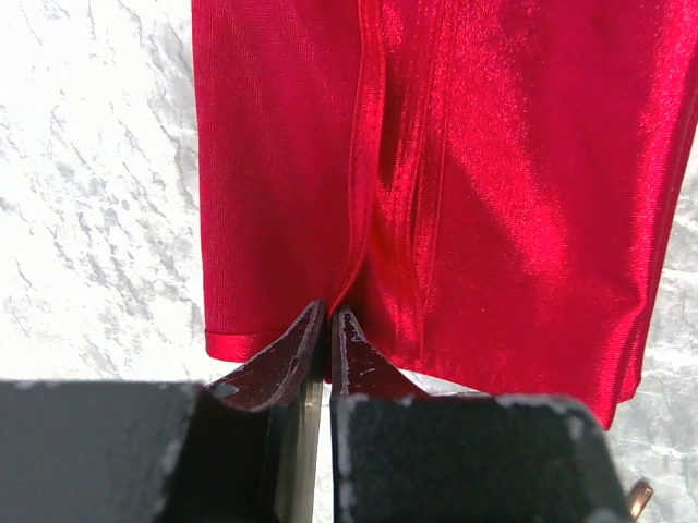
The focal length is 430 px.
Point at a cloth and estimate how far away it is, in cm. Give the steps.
Location: (456, 169)
Endpoints: (201, 214), (672, 214)
Size in pixels = 672 - 201 = 471 px
Physical size: about 15.1 cm
Distance from the camera = focal length * physical size / size in pixels = 430 * 15.1 / 471 = 13.8 cm
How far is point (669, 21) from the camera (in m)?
0.111
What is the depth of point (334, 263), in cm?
14.4
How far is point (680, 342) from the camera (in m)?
0.146
